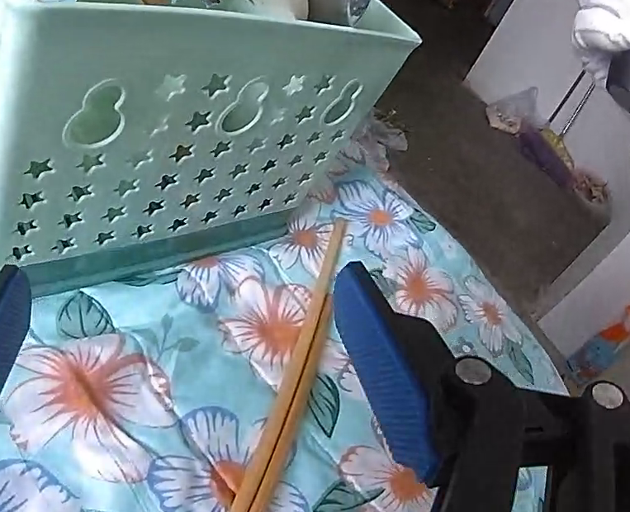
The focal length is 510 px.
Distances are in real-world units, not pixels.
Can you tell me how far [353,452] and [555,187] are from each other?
2.347m

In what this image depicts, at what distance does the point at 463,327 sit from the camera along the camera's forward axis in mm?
335

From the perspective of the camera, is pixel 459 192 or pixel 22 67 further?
pixel 459 192

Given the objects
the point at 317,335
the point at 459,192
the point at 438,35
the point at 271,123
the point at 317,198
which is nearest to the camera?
the point at 271,123

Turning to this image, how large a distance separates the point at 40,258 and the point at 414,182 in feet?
4.745

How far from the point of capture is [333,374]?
0.256 m

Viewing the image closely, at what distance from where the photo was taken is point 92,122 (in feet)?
0.448

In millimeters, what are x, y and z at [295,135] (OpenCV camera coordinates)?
(-8, -53, 220)

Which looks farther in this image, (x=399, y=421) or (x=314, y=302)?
(x=314, y=302)

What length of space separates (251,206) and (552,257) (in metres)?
1.755

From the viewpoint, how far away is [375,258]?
0.330 metres

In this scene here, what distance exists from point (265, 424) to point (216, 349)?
0.041 m

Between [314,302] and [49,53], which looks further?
[314,302]

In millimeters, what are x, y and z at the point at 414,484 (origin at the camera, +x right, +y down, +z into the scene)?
(55, 114, 233)

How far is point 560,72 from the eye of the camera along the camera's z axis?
2.245 m

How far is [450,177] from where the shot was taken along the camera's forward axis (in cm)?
170.6

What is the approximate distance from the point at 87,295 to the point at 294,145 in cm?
11.6

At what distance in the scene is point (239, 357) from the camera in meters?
0.233

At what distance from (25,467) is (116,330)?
0.240ft

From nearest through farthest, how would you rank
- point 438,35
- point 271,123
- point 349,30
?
1. point 349,30
2. point 271,123
3. point 438,35

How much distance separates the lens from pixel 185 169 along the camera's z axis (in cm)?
19.0

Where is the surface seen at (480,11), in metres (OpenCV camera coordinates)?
(1.645, -2.108, 4.154)

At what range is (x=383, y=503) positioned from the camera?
21.9 cm
